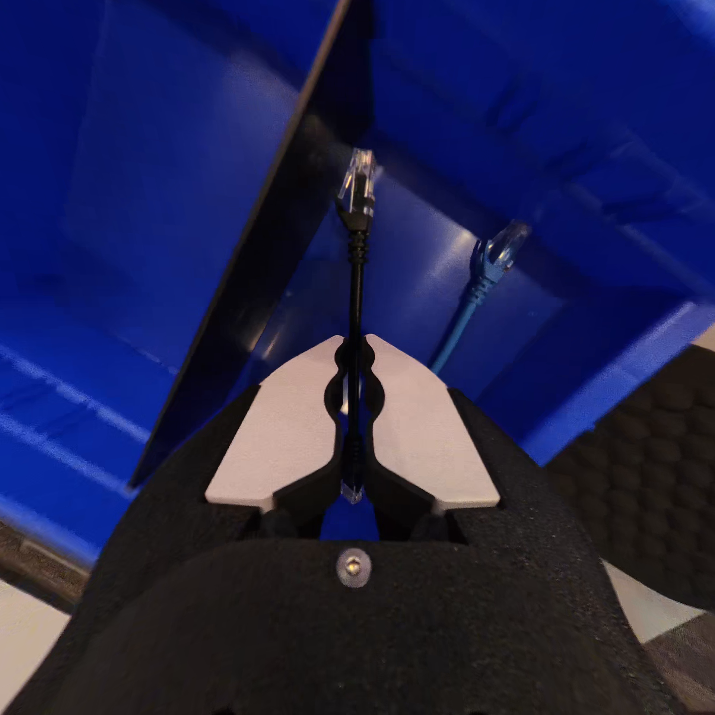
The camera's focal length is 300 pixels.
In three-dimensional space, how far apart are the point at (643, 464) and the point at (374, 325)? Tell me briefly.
My estimate is 161 millimetres.
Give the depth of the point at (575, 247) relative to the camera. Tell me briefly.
It's about 127 millimetres away.
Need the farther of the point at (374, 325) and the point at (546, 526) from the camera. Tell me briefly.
The point at (374, 325) is deeper.
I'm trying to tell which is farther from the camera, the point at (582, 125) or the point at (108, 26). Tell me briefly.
I think the point at (108, 26).
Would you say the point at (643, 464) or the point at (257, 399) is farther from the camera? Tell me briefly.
Looks like the point at (643, 464).
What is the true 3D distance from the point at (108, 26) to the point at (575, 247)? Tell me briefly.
About 236 millimetres.
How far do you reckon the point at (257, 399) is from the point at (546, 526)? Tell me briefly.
Roughly 77 millimetres.
